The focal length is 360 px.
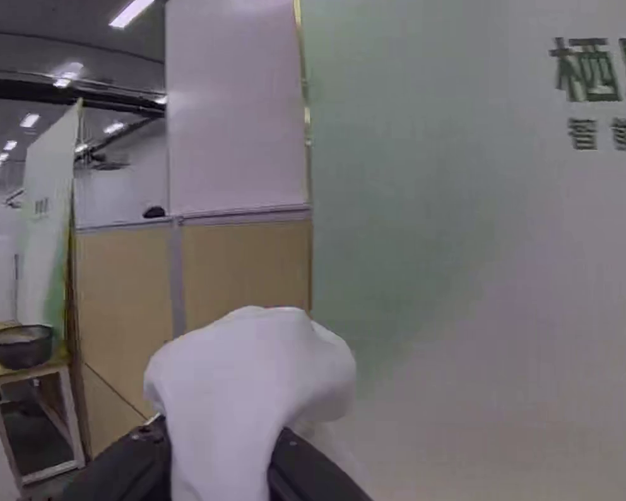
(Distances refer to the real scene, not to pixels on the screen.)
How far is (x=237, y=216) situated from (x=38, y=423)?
2.35 m

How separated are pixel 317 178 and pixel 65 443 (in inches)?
87.58

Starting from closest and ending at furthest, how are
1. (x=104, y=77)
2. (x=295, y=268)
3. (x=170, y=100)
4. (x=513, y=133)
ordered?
(x=513, y=133)
(x=295, y=268)
(x=170, y=100)
(x=104, y=77)

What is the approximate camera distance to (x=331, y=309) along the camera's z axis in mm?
599

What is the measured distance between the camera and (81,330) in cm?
134.7

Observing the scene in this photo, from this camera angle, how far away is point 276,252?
0.67 m

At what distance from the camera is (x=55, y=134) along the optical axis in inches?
62.82

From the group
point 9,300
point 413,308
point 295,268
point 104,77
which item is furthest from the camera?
point 104,77

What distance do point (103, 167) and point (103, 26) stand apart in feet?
8.65

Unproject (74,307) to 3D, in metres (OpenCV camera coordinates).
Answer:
(-1.113, 0.275, 1.406)

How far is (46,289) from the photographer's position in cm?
154.4

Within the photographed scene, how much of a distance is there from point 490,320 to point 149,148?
693.6cm

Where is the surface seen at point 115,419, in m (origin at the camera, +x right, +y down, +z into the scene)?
(-0.756, 0.689, 1.166)

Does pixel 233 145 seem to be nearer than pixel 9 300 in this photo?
Yes

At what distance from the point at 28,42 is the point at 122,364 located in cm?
575.8

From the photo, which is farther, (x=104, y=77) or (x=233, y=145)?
(x=104, y=77)

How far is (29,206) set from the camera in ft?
5.87

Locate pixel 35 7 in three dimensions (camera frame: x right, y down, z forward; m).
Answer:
(-3.674, -3.657, 3.241)

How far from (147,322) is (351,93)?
2.725ft

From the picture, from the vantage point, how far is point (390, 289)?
54.1cm

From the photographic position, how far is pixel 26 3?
3.08 m

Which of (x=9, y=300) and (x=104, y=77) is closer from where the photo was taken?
(x=9, y=300)

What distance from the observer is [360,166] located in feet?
1.83
